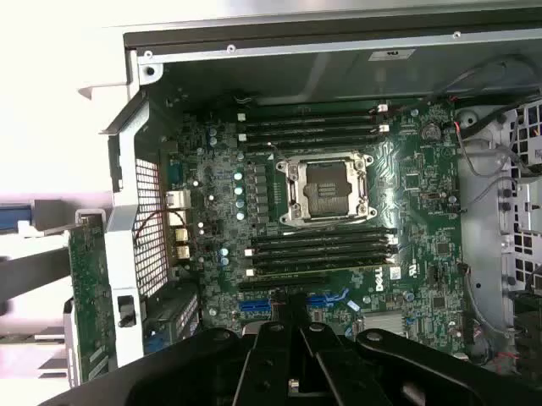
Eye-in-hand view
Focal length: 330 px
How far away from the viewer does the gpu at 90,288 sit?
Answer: 31.0 centimetres
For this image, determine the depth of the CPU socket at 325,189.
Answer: 34.7 centimetres
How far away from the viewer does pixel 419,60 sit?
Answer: 25.3 centimetres
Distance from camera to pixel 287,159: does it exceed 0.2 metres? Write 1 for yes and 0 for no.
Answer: 1
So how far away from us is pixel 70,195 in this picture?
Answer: 36.4 centimetres
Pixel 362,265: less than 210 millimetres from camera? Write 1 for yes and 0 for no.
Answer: 0
